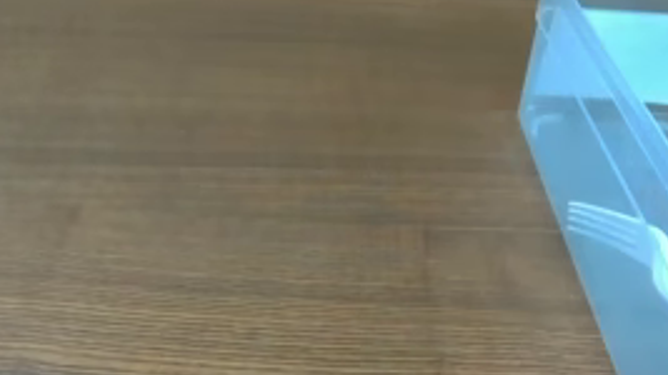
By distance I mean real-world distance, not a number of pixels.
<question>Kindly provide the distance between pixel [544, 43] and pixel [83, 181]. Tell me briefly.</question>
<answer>About 9.7 inches apart.</answer>
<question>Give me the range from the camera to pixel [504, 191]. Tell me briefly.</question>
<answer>Close to 16.8 inches.</answer>
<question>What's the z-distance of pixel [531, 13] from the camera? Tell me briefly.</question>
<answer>23.9 inches from the camera.</answer>
